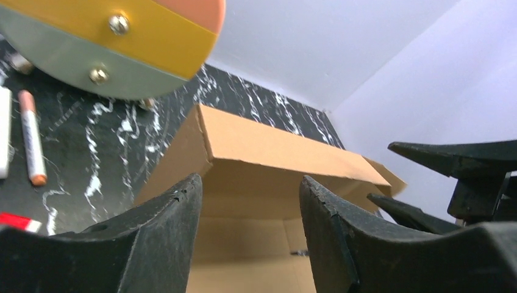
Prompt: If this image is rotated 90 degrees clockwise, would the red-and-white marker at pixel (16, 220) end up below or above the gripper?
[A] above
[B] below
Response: [A] above

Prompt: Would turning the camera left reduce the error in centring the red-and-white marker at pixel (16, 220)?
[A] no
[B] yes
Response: [B] yes

